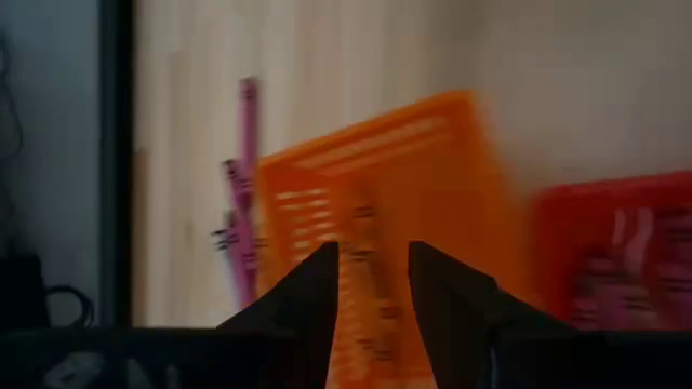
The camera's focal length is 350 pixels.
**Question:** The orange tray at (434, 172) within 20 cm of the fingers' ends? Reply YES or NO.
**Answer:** YES

